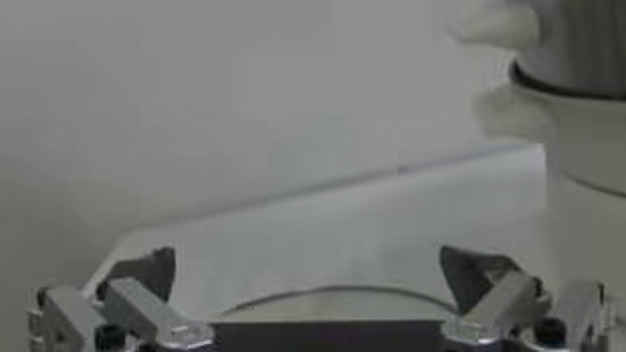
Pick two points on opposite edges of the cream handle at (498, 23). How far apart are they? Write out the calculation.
True size ≈ 4.5 cm
Endpoints: (464, 19), (540, 30)
Size in the image = √((540 - 464)² + (30 - 19)²) = 77 px
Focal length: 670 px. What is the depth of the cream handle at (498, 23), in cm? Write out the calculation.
Distance = focal length · true size / size in the image = 670 · 4.5 / 77 = 39.2 cm
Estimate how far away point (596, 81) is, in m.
0.350
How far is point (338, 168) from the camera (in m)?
0.767
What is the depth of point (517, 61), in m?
0.441
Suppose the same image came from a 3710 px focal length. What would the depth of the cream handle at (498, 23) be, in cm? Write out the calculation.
Distance = focal length · true size / size in the image = 3710 · 4.5 / 77 = 216.8 cm
